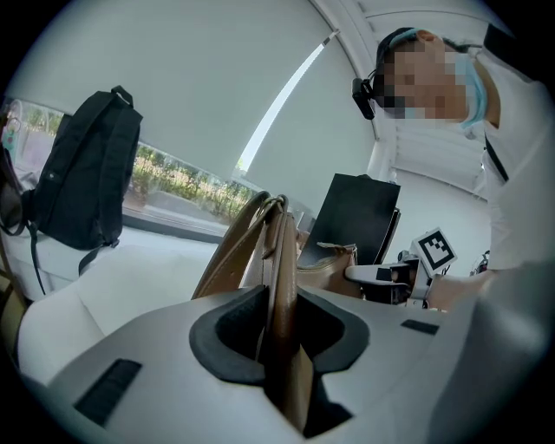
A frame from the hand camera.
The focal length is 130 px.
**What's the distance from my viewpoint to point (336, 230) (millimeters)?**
627

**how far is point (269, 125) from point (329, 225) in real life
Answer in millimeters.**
617

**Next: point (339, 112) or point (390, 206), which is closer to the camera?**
point (390, 206)

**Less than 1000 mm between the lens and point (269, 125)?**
Yep.

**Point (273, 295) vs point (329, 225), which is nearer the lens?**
point (273, 295)

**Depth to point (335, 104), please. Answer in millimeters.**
843

